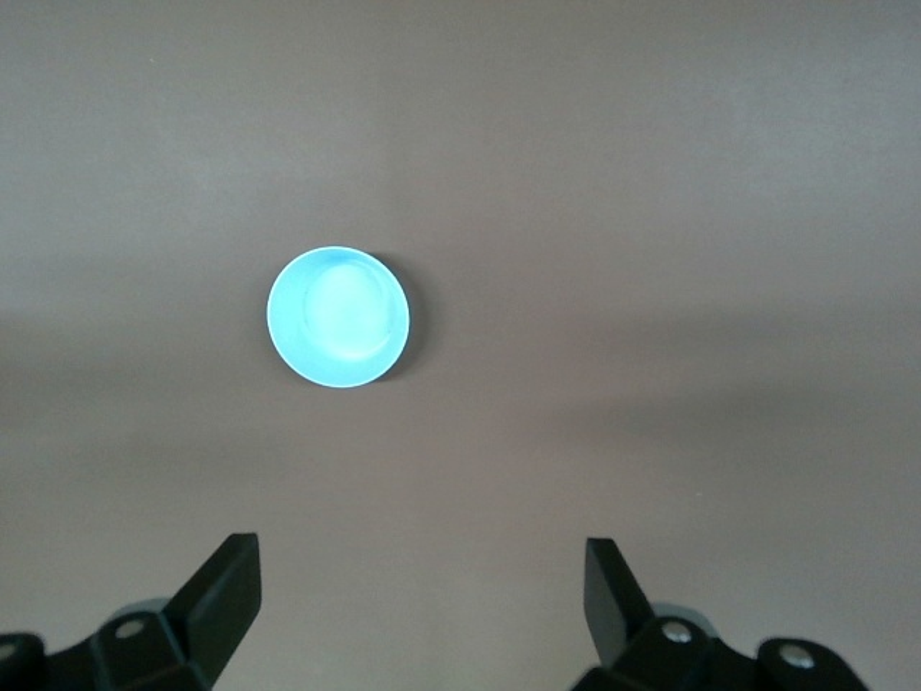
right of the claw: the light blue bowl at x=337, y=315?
no

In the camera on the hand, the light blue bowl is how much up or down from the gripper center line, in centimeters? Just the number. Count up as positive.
4.9

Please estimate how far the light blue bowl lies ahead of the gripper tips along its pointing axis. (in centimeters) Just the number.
35.0

